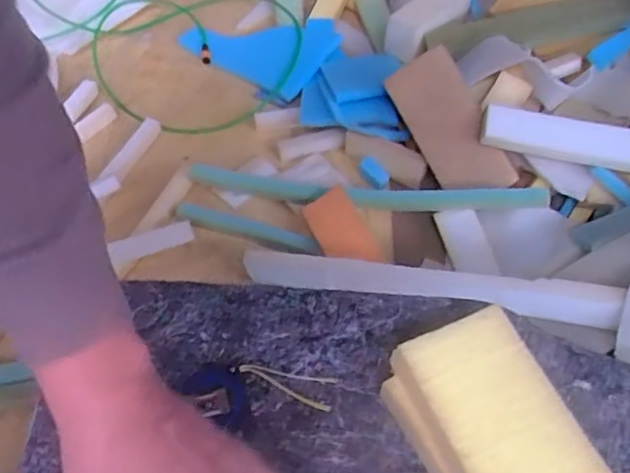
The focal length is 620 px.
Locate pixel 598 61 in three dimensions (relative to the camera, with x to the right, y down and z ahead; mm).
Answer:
(592, -364, 1285)

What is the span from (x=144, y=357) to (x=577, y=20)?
4.137ft

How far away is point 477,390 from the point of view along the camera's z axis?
0.40 m

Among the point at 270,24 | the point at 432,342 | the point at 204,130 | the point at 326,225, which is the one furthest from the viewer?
the point at 270,24

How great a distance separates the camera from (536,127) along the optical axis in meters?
1.19

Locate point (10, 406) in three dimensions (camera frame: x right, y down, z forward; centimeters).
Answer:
(-55.7, 31.1, 112.6)

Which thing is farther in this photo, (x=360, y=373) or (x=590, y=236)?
(x=590, y=236)

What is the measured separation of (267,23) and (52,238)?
143.8 centimetres

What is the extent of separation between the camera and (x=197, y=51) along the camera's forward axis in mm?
1655

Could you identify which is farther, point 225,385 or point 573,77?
point 573,77

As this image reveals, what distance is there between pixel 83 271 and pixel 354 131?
1090 millimetres

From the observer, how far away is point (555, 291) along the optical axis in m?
1.04

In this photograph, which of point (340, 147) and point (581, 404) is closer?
point (581, 404)

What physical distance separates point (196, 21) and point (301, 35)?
1.069 ft

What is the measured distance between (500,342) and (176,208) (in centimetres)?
103.9

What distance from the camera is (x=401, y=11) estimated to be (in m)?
1.43

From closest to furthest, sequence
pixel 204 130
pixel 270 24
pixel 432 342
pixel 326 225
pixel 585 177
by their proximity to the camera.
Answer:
pixel 432 342, pixel 585 177, pixel 326 225, pixel 204 130, pixel 270 24

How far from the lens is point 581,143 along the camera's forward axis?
1169mm

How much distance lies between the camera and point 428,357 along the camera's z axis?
412 millimetres

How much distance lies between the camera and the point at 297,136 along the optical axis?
1.44m

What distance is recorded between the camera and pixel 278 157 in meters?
1.44

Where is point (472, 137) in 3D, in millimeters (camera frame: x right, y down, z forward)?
(311, -196, 1221)

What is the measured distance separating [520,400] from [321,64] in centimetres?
120.2
